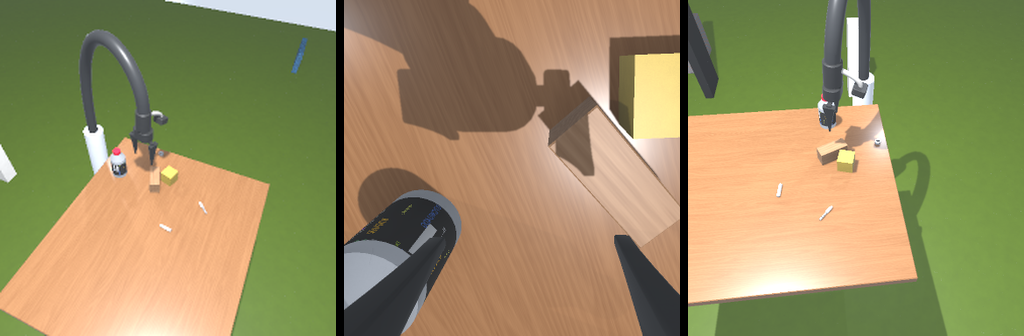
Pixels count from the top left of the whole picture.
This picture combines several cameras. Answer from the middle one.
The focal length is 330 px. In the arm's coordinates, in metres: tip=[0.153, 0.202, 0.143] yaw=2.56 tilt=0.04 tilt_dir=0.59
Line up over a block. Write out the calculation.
Block: at (614, 173)
Going straight down, the gripper lands at: (540, 167)
Error right in the picture ≈ 0.049 m
Error up in the picture ≈ 0.012 m
Picture right, in the arm's axes = (cos(yaw), sin(yaw)) = (cos(2.56), sin(2.56)) = (-0.836, 0.549)
Picture up, in the arm's axes = (-sin(yaw), cos(yaw)) = (-0.549, -0.836)
Move = error right × picture right + error up × picture up = 0.049 × (-0.836, 0.549) + 0.012 × (-0.549, -0.836) = (-0.048, 0.017) m
New position = tip + move = (0.153, 0.202) + (-0.048, 0.017) = (0.105, 0.219) m
Length of the move = √((-0.048)² + 0.017²) = 0.051 m
Already lined up (within 0.02 m)? 0.051 ≥ 0.02, so no
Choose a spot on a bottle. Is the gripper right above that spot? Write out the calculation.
Bottle: at (381, 255)
Going straight down, the gripper lands at: (540, 167)
Error right in the picture ≈ -0.083 m
Error up in the picture ≈ -0.021 m
Picture right, in the arm's axes = (cos(yaw), sin(yaw)) = (cos(2.56), sin(2.56)) = (-0.836, 0.549)
Picture up, in the arm's axes = (-sin(yaw), cos(yaw)) = (-0.549, -0.836)
Move = error right × picture right + error up × picture up = -0.083 × (-0.836, 0.549) + (-0.021) × (-0.549, -0.836) = (0.081, -0.028) m
New position = tip + move = (0.153, 0.202) + (0.081, -0.028) = (0.234, 0.174) m
Length of the move = √(0.081² + (-0.028)²) = 0.086 m
Lined up (within 0.02 m)? 0.086 ≥ 0.02, so no
